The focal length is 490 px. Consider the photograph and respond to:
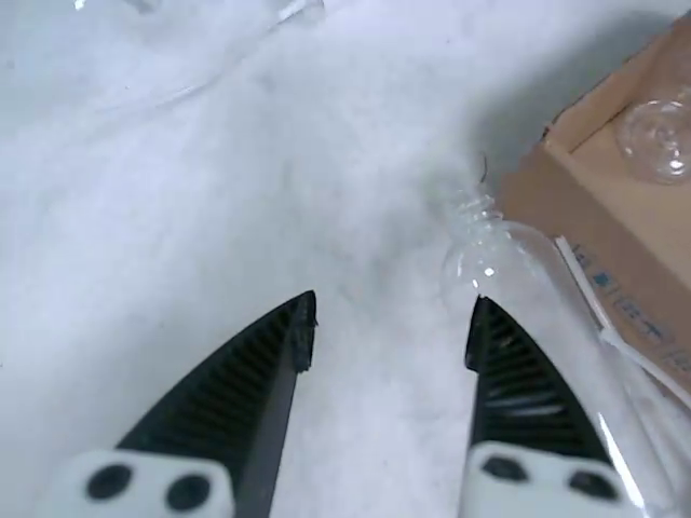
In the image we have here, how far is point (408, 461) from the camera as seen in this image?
0.175 metres

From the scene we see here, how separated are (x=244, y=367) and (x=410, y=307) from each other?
0.101 metres

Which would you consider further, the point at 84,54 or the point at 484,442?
the point at 84,54

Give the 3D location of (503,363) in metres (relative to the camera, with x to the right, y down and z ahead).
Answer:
(0.032, 0.022, 0.105)

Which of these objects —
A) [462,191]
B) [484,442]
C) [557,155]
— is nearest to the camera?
[484,442]

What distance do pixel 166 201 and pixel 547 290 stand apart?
0.160 meters

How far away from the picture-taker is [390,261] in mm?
202

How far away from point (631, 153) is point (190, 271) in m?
0.193

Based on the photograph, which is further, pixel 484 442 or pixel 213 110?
pixel 213 110

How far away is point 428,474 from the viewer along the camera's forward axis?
0.569 feet

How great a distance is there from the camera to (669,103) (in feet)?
0.702

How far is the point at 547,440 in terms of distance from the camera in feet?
0.279

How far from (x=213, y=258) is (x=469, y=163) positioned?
0.391 feet

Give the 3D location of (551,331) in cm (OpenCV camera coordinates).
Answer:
(7.5, 2.8, 18.8)

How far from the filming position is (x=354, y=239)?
0.670ft

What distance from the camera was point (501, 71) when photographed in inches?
9.36

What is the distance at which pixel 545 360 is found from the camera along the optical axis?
0.106 metres
